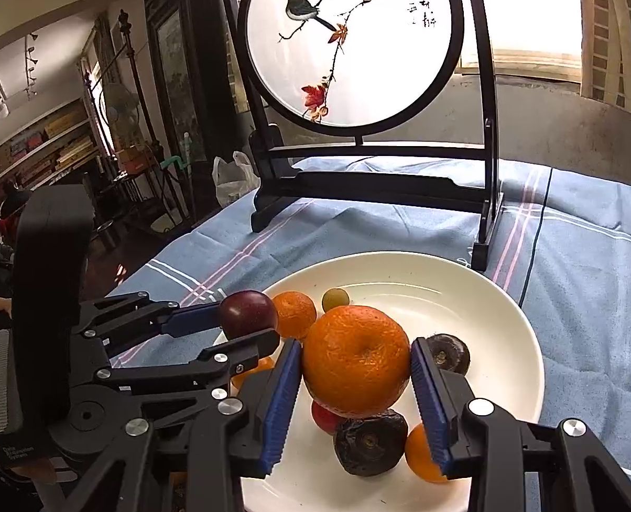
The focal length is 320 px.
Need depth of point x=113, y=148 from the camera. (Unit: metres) 2.728 metres
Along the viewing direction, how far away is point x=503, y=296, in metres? 0.221 metres
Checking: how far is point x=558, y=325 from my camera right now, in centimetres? 21.6 centimetres
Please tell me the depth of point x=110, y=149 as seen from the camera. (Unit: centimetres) 313.6 centimetres
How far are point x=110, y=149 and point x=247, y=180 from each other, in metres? 3.054 metres
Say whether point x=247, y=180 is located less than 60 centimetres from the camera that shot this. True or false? false
